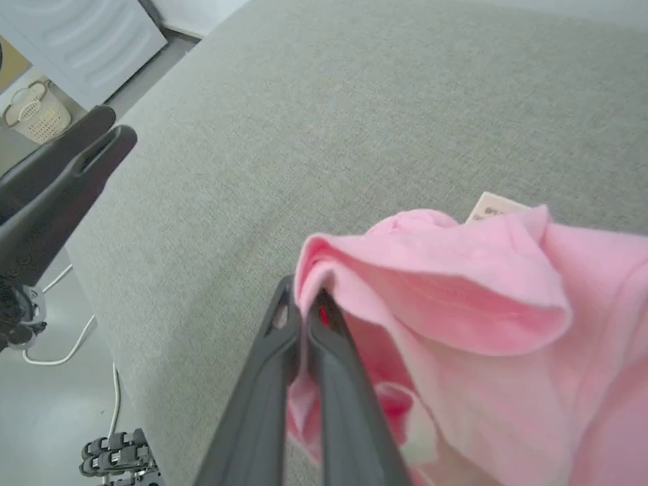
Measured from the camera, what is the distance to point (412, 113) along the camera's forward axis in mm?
257

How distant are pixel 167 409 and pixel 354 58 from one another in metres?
0.337

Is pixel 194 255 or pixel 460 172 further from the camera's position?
pixel 194 255

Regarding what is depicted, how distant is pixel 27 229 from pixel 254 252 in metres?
0.138

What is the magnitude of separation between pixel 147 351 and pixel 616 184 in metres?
0.327

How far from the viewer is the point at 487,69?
261mm

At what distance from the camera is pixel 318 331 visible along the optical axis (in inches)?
3.11

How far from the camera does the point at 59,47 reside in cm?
113.8

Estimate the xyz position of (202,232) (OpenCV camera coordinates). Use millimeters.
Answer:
(-103, -9, 276)

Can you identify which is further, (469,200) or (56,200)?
(469,200)

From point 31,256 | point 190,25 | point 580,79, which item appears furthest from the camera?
point 190,25

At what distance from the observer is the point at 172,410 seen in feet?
0.731

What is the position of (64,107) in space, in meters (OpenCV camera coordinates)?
(-1.071, -0.560, 1.284)

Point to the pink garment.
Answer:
[482,304]

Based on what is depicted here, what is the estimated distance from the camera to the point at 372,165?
24.2 centimetres

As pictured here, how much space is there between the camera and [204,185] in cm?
30.0

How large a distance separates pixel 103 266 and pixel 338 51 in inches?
12.40

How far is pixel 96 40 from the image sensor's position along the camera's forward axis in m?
1.215
